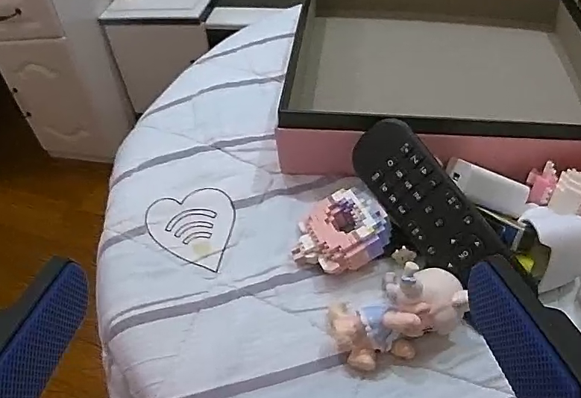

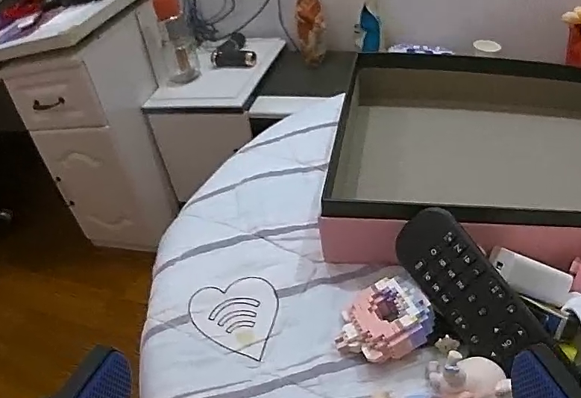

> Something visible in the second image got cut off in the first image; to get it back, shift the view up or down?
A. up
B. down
A.
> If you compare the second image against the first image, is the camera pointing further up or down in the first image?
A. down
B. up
A.
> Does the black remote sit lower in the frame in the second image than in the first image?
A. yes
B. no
A.
